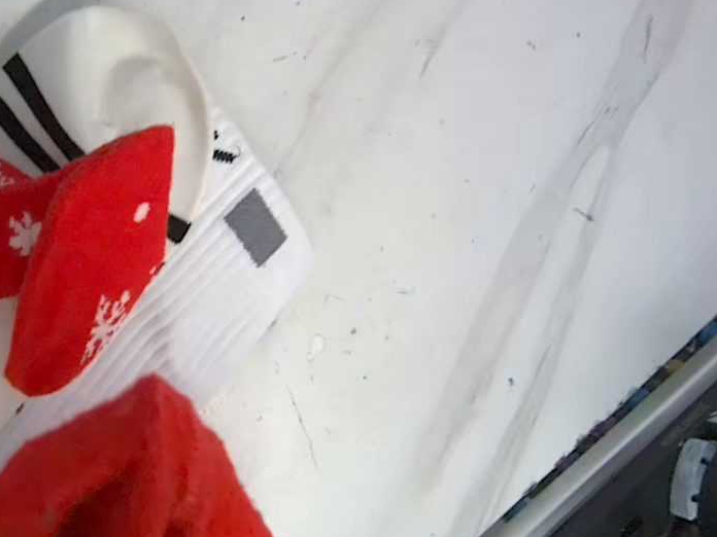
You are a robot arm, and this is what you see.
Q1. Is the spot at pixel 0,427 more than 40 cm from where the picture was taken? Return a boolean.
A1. False

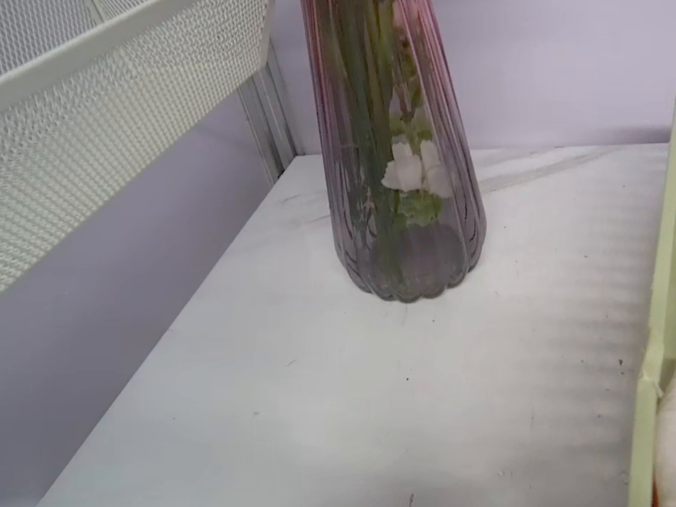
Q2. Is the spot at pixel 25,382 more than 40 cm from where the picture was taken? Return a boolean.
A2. False

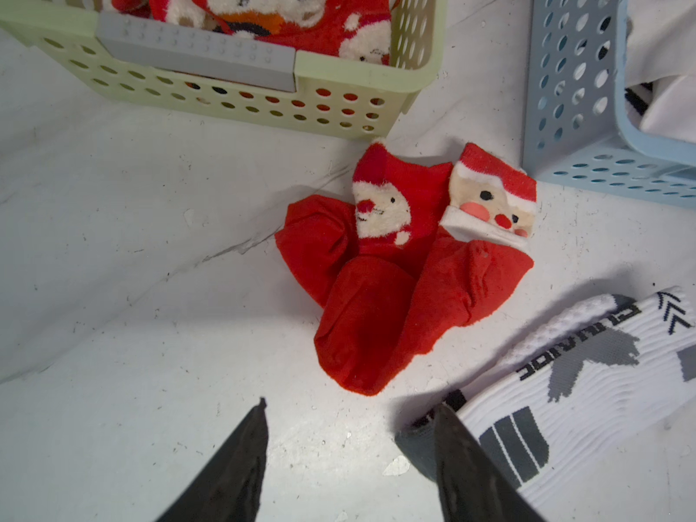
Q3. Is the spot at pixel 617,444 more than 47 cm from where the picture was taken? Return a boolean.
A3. False

